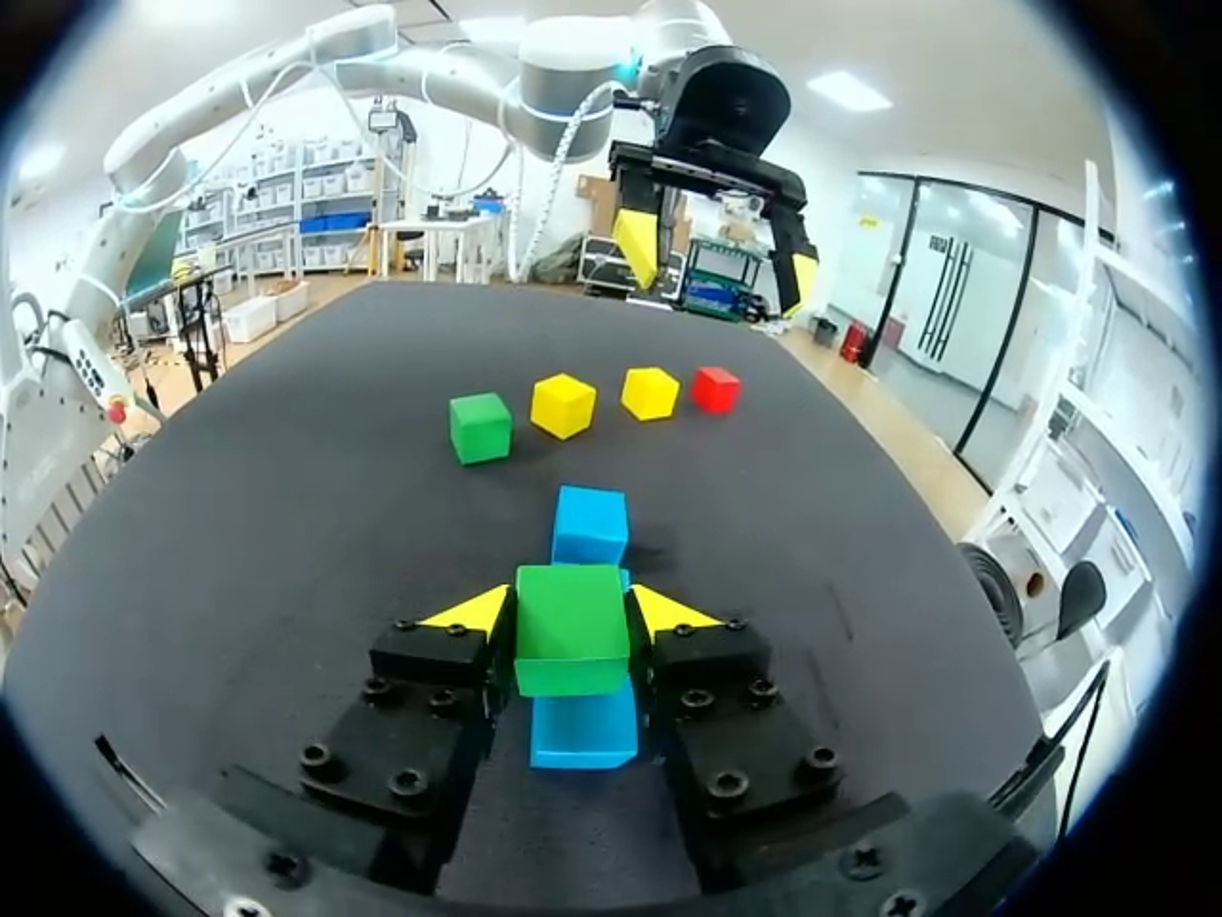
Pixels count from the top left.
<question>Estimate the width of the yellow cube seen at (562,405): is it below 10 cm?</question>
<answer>yes</answer>
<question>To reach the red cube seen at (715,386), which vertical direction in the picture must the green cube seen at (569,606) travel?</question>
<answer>up</answer>
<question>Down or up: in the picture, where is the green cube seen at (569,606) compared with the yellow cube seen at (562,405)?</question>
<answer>down</answer>
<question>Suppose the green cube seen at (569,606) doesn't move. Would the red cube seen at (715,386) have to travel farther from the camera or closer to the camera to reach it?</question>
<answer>closer</answer>
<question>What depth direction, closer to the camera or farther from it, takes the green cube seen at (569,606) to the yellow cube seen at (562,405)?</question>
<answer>farther</answer>
